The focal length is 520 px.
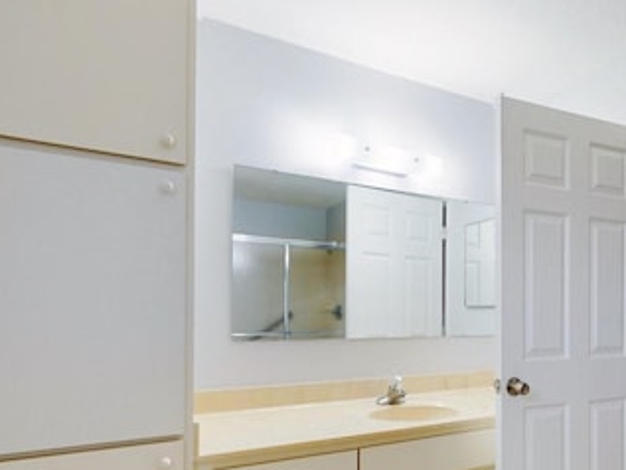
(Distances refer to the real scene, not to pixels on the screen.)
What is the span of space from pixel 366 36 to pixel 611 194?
1.24m

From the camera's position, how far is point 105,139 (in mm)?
1555

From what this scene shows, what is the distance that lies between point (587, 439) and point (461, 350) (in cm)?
86

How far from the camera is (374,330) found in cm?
242

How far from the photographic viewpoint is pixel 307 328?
2314 millimetres

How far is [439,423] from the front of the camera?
178 centimetres

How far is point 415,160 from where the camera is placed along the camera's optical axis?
8.67ft

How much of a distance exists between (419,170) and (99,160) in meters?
1.55

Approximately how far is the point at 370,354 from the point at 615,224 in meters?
1.24

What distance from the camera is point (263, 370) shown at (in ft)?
7.33

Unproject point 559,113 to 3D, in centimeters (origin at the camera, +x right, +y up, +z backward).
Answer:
(97, 48, -197)

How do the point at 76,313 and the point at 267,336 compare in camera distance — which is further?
the point at 267,336

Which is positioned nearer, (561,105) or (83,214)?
(83,214)

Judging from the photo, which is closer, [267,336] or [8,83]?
[8,83]

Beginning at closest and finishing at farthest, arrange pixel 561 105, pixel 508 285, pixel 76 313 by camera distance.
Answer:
pixel 76 313
pixel 508 285
pixel 561 105

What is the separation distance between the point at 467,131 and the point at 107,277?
2.00 m

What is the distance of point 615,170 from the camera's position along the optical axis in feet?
6.61

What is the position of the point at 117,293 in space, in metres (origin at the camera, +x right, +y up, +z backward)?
(-0.48, -0.17, -1.50)

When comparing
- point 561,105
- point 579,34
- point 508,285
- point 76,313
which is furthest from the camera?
point 561,105

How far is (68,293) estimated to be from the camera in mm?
1462

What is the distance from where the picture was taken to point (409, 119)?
2684mm

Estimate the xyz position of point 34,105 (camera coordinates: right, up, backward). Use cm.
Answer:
(-64, 29, -151)

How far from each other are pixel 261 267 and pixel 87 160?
0.90 m
